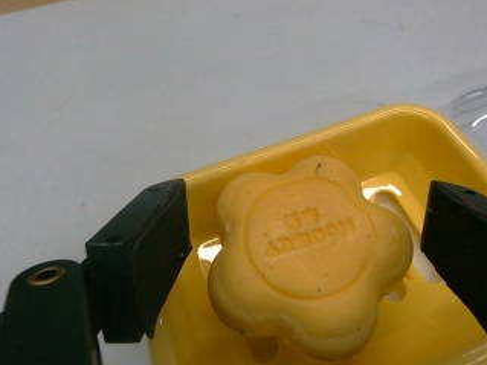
To pick up the flower-shaped soap, how wide is it across?
Answer: 58 millimeters
For this image, determine the depth of the flower-shaped soap.
Answer: 94 millimeters
